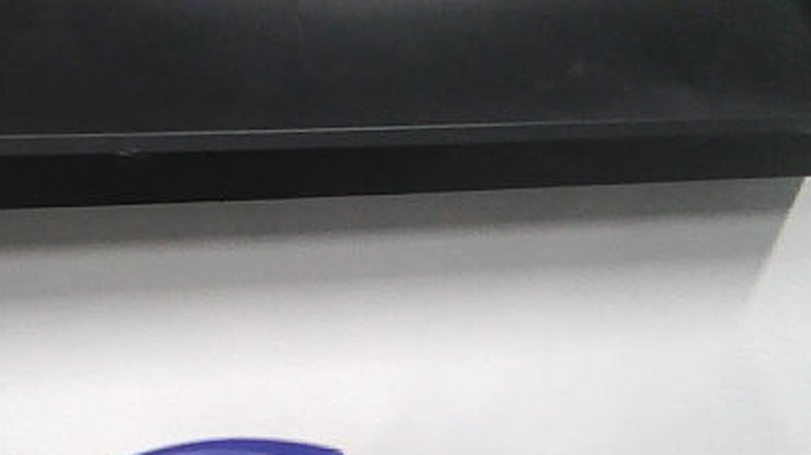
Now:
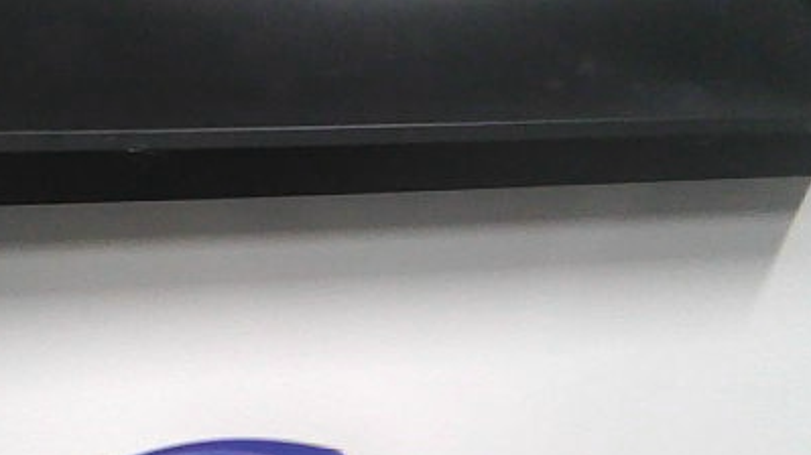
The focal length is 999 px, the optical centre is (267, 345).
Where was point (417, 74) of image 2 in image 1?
[408, 76]
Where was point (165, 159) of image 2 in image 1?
[157, 161]
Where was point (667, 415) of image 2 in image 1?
[663, 414]
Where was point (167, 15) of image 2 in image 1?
[159, 19]
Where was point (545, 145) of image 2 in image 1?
[536, 145]
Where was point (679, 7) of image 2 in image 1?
[670, 8]
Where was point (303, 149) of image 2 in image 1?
[295, 150]
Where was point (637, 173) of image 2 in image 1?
[628, 173]
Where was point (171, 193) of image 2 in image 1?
[164, 195]
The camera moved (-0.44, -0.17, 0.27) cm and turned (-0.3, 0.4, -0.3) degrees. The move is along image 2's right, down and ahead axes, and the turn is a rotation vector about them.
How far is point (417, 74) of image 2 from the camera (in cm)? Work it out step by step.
In image 1: (408, 76)
Lens distortion: small
Corrected for the turn = (408, 76) rotated by (0.3, -0.4, 0.3) degrees = (403, 71)
Shift in x = 403 - 417 = -14 px
Pixels from centre = 403 - 267 = 136 px
Depth = (focal length * move right - pixels from centre * move ahead) / shift = (999 * (-0.44) - 136 * 0.27) / (-14) = (-439.56 - 36.72) / (-14) = -476.28 / (-14) = 34.0 cm
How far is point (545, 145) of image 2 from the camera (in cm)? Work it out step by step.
In image 1: (536, 145)
Lens distortion: small
Corrected for the turn = (536, 145) rotated by (0.3, -0.4, 0.3) degrees = (530, 141)
Shift in x = 530 - 545 = -15 px
Pixels from centre = 530 - 267 = 263 px
Depth = (focal length * move right - pixels from centre * move ahead) / shift = (999 * (-0.44) - 263 * 0.27) / (-15) = (-439.56 - 71.01) / (-15) = -510.57 / (-15) = 34.0 cm
